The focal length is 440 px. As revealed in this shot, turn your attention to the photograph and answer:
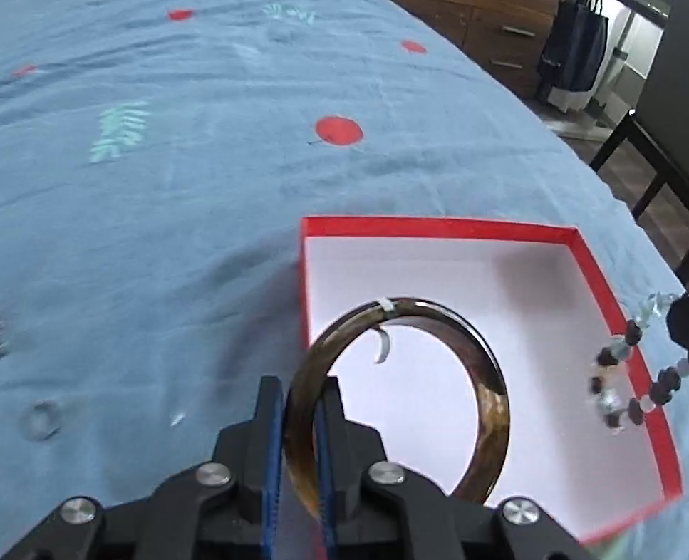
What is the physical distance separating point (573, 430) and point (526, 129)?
37.0 cm

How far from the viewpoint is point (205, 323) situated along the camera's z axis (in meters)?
0.238

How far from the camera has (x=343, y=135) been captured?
0.384 meters

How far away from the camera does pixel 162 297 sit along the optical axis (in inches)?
9.56

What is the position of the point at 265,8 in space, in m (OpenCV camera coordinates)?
(-0.118, -0.440, 0.602)

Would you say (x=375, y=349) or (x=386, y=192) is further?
(x=386, y=192)

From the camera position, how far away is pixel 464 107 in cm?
47.1

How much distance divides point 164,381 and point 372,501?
16.9 centimetres

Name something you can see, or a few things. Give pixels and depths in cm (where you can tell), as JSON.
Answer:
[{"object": "bead bracelet", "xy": [630, 380]}, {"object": "red box", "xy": [620, 323]}, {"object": "bedspread", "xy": [135, 194], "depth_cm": 29.3}, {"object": "brown bangle", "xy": [399, 401]}]

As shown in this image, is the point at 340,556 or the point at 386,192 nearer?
the point at 340,556

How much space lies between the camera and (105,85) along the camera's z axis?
38.7cm

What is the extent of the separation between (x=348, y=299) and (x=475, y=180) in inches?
7.14

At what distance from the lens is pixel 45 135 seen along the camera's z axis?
1.055 ft

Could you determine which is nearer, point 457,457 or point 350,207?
point 457,457

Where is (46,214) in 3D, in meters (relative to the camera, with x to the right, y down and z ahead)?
(-0.217, -0.048, 0.264)

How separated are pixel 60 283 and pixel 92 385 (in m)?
0.077

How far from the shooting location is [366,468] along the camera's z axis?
8.1cm

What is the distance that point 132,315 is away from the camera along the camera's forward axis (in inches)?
9.11
